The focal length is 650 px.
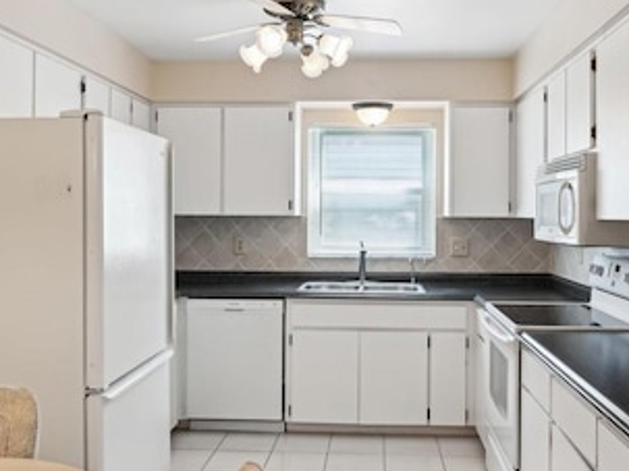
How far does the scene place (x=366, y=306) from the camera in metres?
3.87

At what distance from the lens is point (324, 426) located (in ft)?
13.0

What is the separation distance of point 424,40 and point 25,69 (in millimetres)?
2109

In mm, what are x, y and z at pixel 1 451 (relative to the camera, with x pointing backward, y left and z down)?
(-1844, 853, 590)

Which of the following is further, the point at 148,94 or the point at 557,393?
the point at 148,94

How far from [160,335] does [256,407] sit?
3.72 ft

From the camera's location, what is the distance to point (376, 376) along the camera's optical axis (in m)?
3.87

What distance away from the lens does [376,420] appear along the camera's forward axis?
389 cm

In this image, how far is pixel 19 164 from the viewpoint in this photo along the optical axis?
8.12 ft

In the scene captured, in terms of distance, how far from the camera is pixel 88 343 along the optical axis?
2.48 meters

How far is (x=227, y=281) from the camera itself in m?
4.48

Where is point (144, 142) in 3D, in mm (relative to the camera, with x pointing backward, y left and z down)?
(-2877, 739, -413)

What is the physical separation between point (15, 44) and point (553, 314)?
2.61m

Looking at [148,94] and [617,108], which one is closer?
[617,108]

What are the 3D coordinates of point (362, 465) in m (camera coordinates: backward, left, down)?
(-3.51, -0.27, 1.24)

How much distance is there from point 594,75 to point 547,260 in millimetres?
1952

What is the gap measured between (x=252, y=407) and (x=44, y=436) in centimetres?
162

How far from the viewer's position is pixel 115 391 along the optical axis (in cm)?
257

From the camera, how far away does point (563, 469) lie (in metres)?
1.99

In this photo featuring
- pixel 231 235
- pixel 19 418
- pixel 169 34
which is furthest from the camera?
pixel 231 235

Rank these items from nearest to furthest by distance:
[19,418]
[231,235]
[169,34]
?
[19,418] < [169,34] < [231,235]

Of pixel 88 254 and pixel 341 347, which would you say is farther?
pixel 341 347

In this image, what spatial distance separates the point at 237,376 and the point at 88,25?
2.15m
